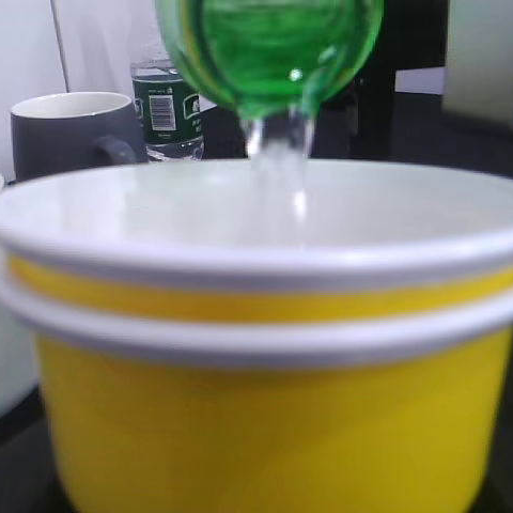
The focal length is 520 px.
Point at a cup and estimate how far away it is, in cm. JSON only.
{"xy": [64, 133], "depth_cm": 30.0}
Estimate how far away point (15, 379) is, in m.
0.193
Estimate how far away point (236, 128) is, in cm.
54.3
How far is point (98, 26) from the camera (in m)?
0.481
